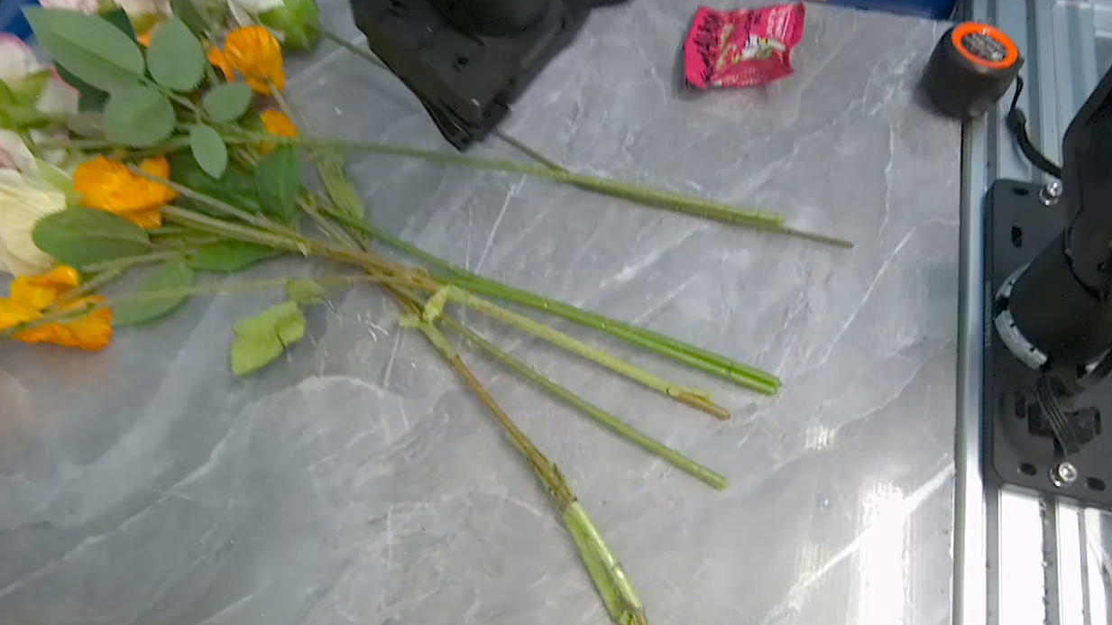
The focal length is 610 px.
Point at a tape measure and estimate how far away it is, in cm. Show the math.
Position in the image: (972, 66)
Endpoints: (934, 49), (1003, 92)
Span in the image = √((1003 − 934)² + (92 − 49)²) = 81 px
Real span ≈ 5.3 cm
Distance = focal length × real span ÷ span in the image = 610 × 5.3 ÷ 81 = 39.9 cm
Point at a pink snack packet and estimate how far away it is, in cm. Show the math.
Position in the image: (738, 43)
Endpoints: (684, 48), (796, 43)
Span in the image = √((796 − 684)² + (48 − 43)²) = 112 px
Real span ≈ 8.0 cm
Distance = focal length × real span ÷ span in the image = 610 × 8.0 ÷ 112 = 43.6 cm
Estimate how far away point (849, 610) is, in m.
0.31
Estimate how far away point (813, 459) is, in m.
0.34
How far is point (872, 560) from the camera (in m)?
0.32
